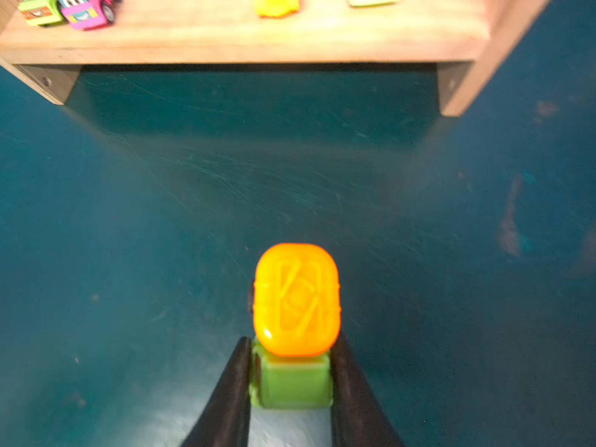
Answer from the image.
Input: In this picture, how far from the camera is the point at (98, 241)? (in centimeters) Format: JSON
Output: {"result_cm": 20.1}
Input: How far from the camera would you say the point at (419, 200) is? (in centimeters) Format: JSON
Output: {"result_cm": 18.8}
Input: Which sits in front relative to the camera, the point at (563, 412) or the orange drum at (296, 321)? Format: JSON
Output: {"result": "orange drum at (296, 321)"}
Input: What depth does the camera see the point at (463, 369) at? (in centimeters) Format: JSON
Output: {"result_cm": 16.0}
Input: What's the camera's distance to the point at (450, 328)? (in centimeters) Format: JSON
Output: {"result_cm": 16.6}
Input: Estimate depth: the point at (521, 425). (in centimeters) Format: JSON
Output: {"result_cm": 15.2}
